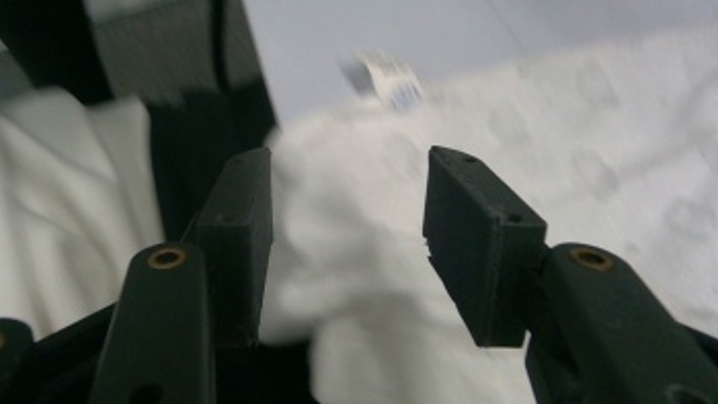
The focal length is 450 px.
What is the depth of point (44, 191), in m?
0.21
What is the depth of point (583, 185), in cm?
15.9
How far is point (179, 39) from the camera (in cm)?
111.0
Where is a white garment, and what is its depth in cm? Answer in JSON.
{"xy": [17, 214], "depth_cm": 19.4}
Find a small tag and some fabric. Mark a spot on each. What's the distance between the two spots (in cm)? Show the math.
Small tag: at (392, 76), depth ~ 18.9 cm
Fabric: at (604, 124), depth ~ 16.9 cm
Gap across the image ~ 8.0 cm
Depth gap = 18.9 - 16.9 = 2.0 cm
Straight-line distance = sqrt(gap across the image**2 + depth gap**2) = sqrt(8.0**2 + 2.0**2) = 8.2 cm
